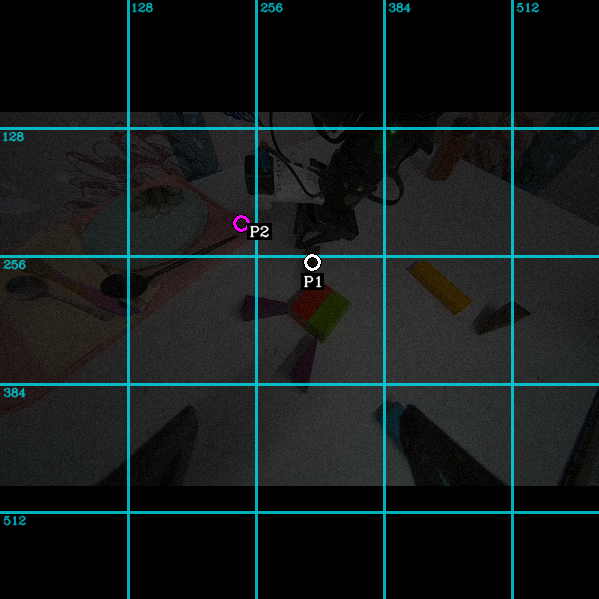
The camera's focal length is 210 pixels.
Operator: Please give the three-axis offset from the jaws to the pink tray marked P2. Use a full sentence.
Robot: The three-part move needed to put the fingertips on the pink tray marked P2 is 0.107 m left, 0.022 m up and 0.347 m forward.
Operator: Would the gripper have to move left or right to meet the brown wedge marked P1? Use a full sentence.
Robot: To bring the tool in line with the brown wedge marked P1, nudge it right.
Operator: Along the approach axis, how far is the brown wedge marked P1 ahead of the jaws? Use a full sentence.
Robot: The brown wedge marked P1 lies ahead of the gripper tips, along the gripper axis, by 0.252 m.
